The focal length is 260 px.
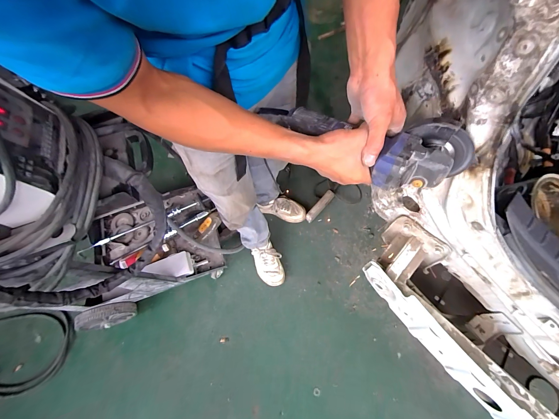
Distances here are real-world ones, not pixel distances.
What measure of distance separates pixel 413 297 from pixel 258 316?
0.684 metres

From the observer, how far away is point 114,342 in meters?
1.112

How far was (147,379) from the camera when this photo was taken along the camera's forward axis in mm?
998

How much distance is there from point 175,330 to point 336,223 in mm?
849

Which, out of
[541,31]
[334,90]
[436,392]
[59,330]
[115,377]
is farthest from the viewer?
[334,90]

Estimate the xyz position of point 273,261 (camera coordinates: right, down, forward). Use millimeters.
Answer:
(-27, 217, 1069)

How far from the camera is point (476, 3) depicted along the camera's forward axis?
1.356 ft

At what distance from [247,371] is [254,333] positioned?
0.430 ft

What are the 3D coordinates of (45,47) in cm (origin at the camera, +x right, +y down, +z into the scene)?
(-17.2, -12.0, 18.9)

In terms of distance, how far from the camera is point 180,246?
1098 millimetres

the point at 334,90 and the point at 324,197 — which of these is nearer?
the point at 324,197

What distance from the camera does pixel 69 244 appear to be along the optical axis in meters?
0.536

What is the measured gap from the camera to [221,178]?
58.2 centimetres

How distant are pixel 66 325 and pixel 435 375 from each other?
5.012ft

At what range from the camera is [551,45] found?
0.266 m

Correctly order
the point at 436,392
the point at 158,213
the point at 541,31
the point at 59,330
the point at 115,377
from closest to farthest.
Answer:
the point at 541,31
the point at 158,213
the point at 436,392
the point at 115,377
the point at 59,330

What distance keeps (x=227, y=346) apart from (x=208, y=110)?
981 mm

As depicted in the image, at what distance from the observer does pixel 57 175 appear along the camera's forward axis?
0.516m

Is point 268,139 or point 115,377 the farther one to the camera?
point 115,377

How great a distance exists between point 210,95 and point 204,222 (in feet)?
2.578

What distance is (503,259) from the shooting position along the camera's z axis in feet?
1.291

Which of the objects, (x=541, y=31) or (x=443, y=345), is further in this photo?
(x=443, y=345)

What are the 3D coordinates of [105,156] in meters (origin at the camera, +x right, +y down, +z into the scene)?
(-0.381, -0.117, 0.563)
